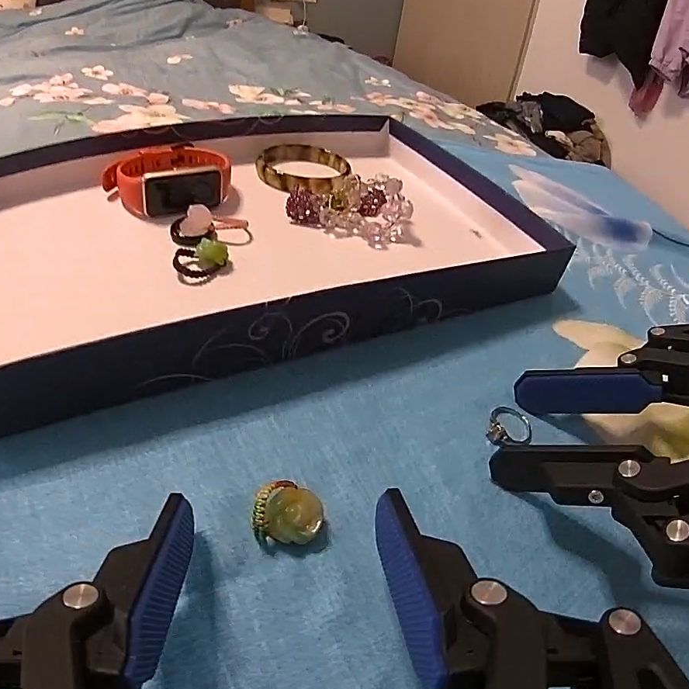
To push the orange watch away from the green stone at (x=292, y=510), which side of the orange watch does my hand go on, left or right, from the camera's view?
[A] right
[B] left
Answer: A
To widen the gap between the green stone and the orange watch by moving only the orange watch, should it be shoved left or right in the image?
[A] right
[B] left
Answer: B
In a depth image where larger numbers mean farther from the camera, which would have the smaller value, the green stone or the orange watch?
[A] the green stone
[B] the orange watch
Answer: A
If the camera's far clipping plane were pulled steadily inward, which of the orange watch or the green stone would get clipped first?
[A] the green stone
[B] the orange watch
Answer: B
